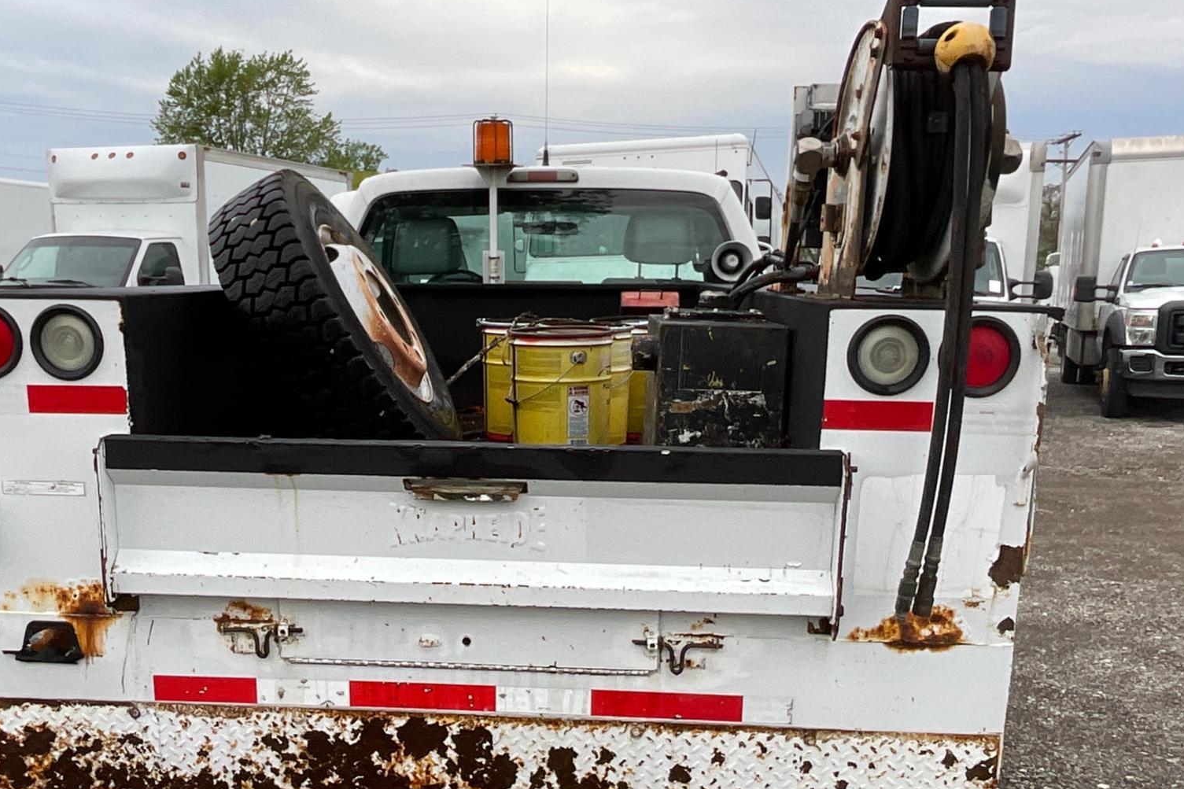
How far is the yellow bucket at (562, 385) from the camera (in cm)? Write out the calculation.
Edge pixels: (561, 324), (561, 445)
Real span ≈ 28.1 cm
Apparent span = 445 - 324 = 121 px
Focal length ≈ 1180 px
Depth = focal length · real span / apparent span = 1180 · 28.1 / 121 = 274.0 cm
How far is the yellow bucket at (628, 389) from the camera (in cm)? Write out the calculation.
Edge pixels: (631, 319), (630, 443)
Real span ≈ 33.9 cm
Apparent span = √((631 - 630)² + (443 - 319)²) = 124 px
Depth = focal length · real span / apparent span = 1180 · 33.9 / 124 = 322.6 cm
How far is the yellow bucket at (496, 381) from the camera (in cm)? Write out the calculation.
Edge pixels: (495, 321), (499, 441)
Real span ≈ 29.8 cm
Apparent span = √((499 - 495)² + (441 - 321)²) = 120 px
Depth = focal length · real span / apparent span = 1180 · 29.8 / 120 = 293.0 cm
